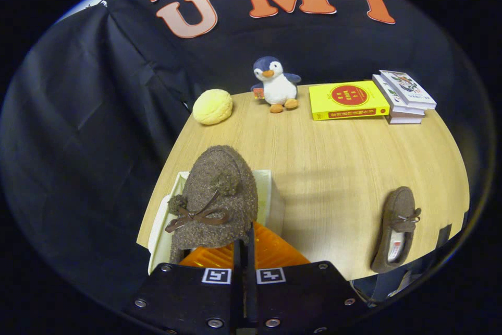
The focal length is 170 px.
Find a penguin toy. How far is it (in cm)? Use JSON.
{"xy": [275, 84], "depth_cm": 54.8}
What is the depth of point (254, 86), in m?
0.606
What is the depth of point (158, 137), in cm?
101.2
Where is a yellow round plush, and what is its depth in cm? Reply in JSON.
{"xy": [212, 107], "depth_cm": 60.5}
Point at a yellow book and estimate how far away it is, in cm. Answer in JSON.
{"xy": [347, 100], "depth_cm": 46.1}
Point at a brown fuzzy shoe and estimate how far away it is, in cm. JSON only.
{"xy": [217, 194], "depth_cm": 13.3}
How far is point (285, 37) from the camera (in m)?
0.564
